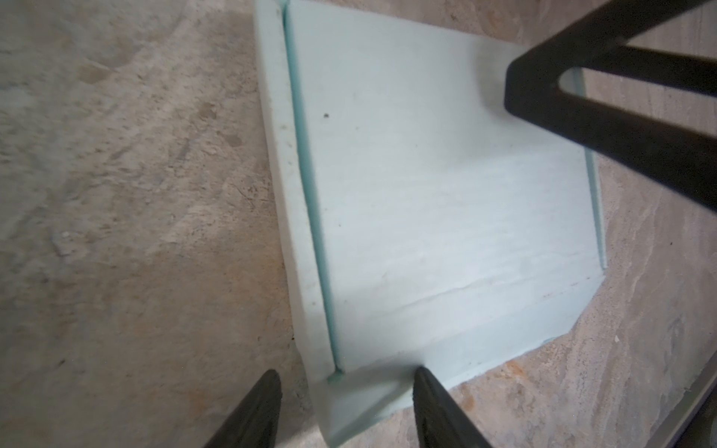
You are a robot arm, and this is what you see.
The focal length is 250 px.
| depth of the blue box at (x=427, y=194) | 3.4 inches. |
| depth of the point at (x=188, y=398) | 3.7 inches. |
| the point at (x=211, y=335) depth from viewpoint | 3.8 inches. |
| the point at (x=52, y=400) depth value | 3.1 inches. |
